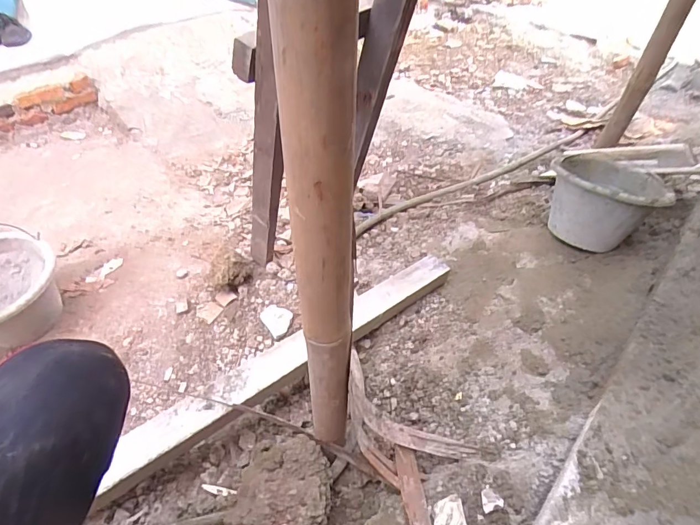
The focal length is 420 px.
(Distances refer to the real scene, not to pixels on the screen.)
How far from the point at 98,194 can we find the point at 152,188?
15.3 centimetres

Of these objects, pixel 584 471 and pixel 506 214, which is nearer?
pixel 584 471

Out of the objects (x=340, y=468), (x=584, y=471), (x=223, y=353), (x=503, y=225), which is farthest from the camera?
(x=503, y=225)

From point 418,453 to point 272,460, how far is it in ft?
0.852

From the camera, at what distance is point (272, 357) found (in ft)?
2.616

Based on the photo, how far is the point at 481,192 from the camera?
1238mm

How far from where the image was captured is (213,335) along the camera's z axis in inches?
38.81

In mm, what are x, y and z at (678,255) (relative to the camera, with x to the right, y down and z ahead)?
(623, -14, 802)

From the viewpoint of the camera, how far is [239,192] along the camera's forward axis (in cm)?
136.3

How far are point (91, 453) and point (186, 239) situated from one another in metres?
0.878

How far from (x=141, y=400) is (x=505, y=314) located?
2.537 ft

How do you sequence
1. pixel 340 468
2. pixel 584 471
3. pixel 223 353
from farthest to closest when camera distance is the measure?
1. pixel 223 353
2. pixel 340 468
3. pixel 584 471

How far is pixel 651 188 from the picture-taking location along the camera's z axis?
3.276ft

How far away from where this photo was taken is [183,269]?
43.59 inches

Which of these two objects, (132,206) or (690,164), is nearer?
(690,164)

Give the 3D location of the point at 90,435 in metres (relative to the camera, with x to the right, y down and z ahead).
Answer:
(-0.242, 0.162, 0.396)

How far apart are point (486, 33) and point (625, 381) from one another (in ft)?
6.741

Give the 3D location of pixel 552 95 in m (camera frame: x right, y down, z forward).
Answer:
(0.839, -0.692, 1.751)

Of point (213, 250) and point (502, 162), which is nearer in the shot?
point (213, 250)

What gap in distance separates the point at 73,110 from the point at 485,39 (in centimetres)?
189.7

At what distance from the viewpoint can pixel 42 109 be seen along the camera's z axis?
150.3cm

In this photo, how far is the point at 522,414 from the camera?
0.717m

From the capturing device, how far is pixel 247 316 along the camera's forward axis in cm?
101.2
